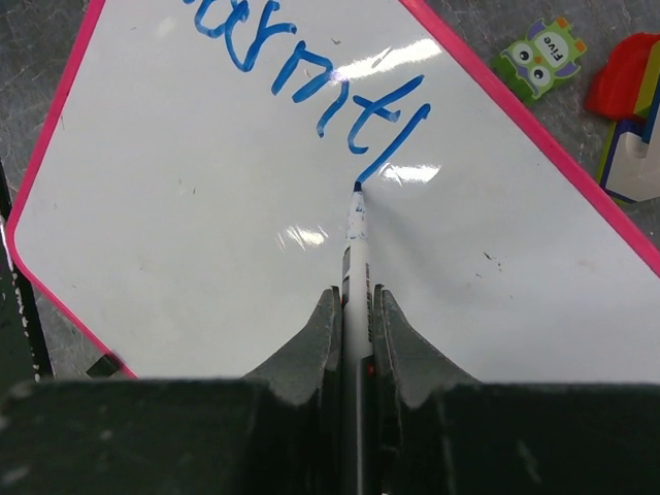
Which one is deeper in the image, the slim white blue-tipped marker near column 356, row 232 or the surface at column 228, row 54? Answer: The surface at column 228, row 54
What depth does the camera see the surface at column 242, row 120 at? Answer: 19.4 centimeters
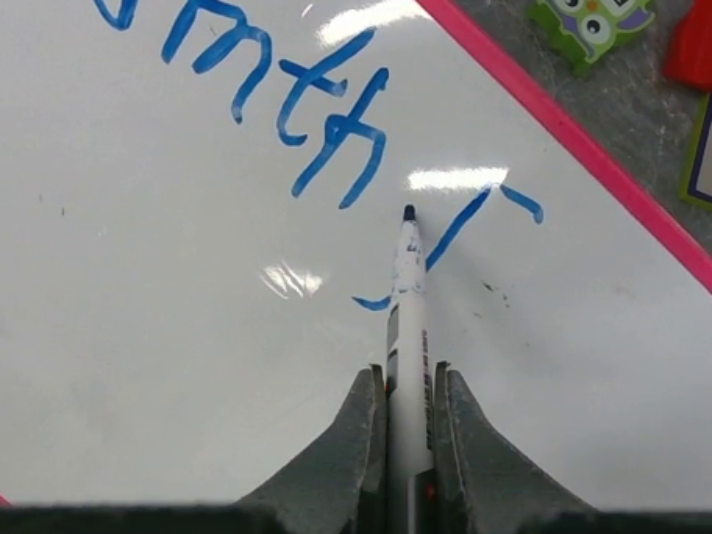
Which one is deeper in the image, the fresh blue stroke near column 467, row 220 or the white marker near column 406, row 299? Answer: The fresh blue stroke
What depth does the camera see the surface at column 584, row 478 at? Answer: 19.4 centimeters
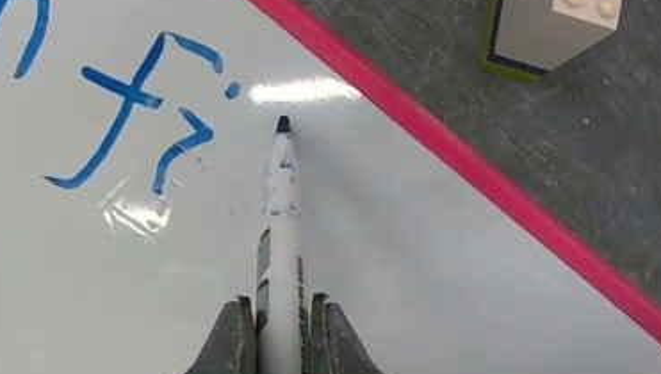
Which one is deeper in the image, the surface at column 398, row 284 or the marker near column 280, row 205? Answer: The surface at column 398, row 284
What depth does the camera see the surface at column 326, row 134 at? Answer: 18.5 centimeters
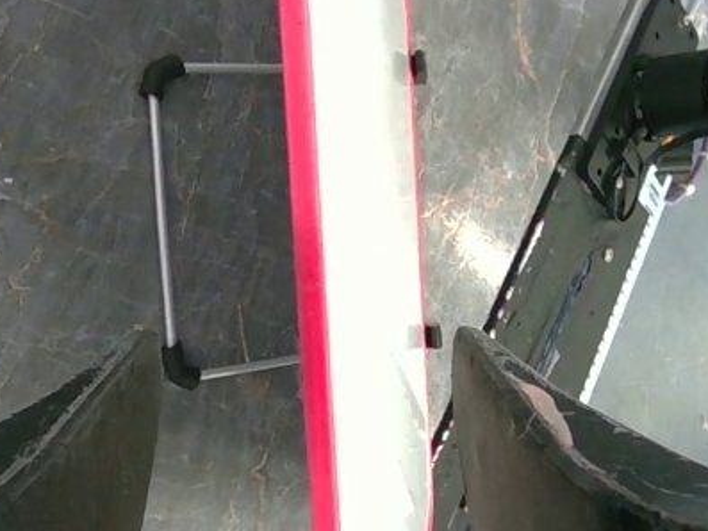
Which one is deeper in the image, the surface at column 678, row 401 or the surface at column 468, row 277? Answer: The surface at column 678, row 401
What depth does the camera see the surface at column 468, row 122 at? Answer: 50.1 centimeters
